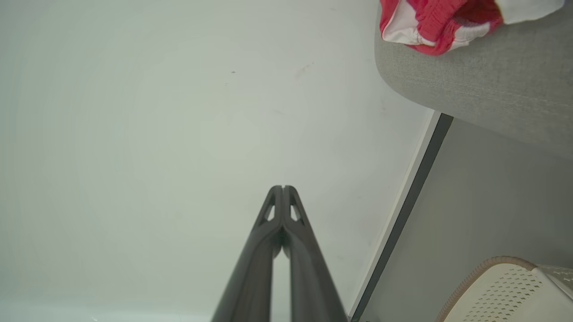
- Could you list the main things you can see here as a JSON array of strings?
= ["dark gripper fingers", "red and white fabric", "grey fabric-covered surface", "large white surface", "beige item with holes"]
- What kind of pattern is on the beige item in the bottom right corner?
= Rows of small holes
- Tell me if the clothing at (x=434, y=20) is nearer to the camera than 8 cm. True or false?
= False
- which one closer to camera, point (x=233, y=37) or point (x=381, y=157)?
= point (x=233, y=37)
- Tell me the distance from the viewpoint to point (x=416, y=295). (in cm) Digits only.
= 67.9
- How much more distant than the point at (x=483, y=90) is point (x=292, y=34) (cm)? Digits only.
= 29.5
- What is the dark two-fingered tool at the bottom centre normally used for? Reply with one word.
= Gripping
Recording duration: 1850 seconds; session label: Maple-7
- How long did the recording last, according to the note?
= 1850 seconds
